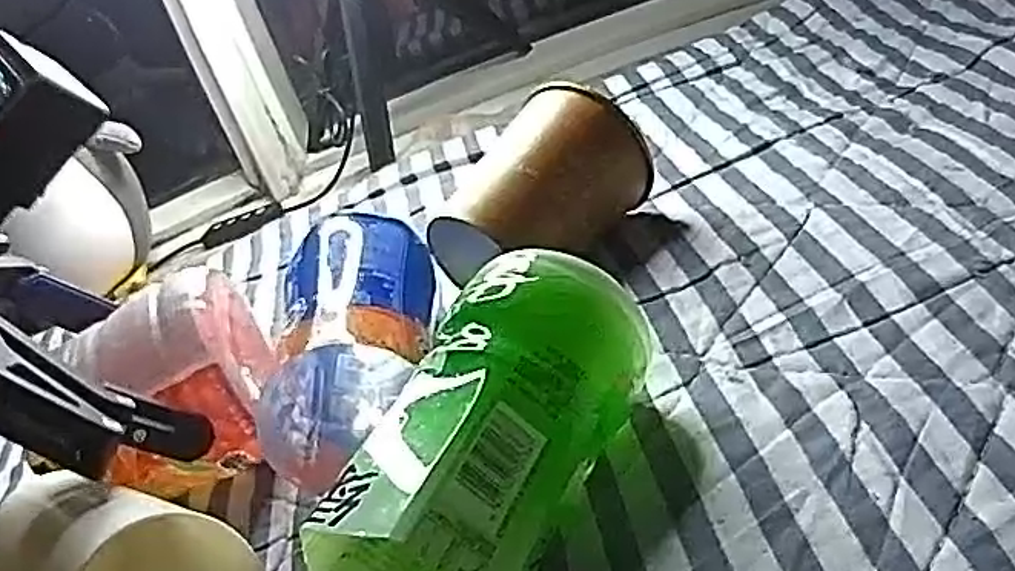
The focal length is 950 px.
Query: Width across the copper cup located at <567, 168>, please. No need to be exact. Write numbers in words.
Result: sixty-one millimetres
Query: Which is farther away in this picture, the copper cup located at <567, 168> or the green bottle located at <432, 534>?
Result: the copper cup
